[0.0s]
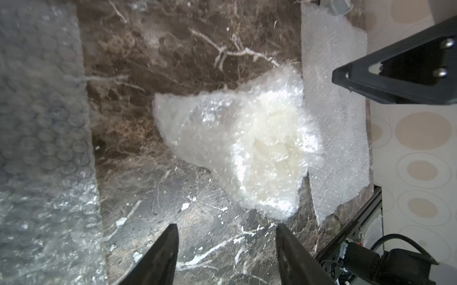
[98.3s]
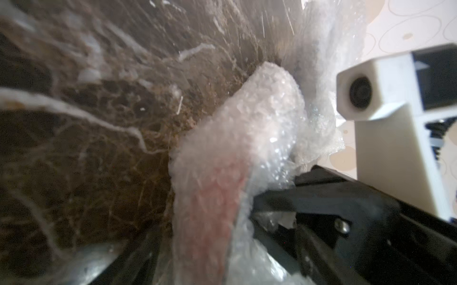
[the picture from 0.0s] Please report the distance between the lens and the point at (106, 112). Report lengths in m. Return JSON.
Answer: {"value_m": 0.147}
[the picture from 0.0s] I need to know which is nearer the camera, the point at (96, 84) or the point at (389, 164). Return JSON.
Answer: {"value": "point at (96, 84)"}
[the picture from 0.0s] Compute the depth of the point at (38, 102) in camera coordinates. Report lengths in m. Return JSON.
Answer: {"value_m": 0.123}
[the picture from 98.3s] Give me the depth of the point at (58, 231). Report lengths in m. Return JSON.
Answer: {"value_m": 0.064}
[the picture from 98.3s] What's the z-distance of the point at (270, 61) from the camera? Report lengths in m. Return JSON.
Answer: {"value_m": 0.226}
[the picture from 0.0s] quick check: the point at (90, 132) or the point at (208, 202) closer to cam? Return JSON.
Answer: {"value": "point at (90, 132)"}
